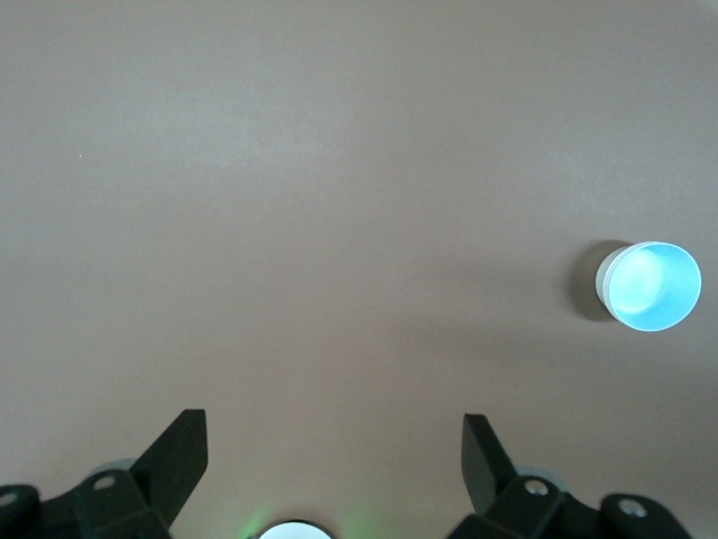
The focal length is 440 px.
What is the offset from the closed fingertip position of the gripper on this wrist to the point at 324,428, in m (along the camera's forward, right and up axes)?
(0.503, -0.048, -0.174)

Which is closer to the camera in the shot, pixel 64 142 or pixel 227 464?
pixel 64 142

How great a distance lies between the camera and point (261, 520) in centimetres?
69.8

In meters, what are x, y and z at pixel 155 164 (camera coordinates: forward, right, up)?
(0.609, -0.292, 0.155)

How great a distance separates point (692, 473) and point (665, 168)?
18.20 inches

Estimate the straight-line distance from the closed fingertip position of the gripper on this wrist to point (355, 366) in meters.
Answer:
0.491

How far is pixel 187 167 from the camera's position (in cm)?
60.9

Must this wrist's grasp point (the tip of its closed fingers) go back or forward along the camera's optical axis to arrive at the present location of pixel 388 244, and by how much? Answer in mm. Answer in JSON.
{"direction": "forward", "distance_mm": 454}

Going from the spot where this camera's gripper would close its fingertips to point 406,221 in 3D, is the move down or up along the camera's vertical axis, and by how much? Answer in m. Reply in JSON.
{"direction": "up", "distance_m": 0.136}

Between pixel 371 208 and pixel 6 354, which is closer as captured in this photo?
pixel 371 208

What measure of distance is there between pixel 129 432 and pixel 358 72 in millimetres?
641

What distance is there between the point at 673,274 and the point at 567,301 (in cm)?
14.0

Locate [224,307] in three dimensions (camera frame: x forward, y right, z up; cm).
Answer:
(64.1, -20.3, -4.8)

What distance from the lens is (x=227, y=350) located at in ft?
2.137

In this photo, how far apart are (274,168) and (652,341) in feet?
1.968

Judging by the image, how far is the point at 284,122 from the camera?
0.595 m

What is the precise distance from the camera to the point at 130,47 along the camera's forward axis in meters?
0.585

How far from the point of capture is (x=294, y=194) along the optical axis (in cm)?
61.1

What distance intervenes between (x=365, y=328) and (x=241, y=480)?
0.319 meters

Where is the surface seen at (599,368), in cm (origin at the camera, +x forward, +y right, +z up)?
(63.8, 35.1, -14.0)

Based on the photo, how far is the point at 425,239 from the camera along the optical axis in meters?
0.616

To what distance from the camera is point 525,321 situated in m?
0.631

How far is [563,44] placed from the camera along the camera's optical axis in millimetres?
569

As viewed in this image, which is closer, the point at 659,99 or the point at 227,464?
the point at 659,99

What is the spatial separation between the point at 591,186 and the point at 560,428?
0.359m

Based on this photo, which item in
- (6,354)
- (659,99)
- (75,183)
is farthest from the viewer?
(6,354)

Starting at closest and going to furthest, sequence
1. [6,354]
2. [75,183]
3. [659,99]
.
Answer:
[659,99], [75,183], [6,354]
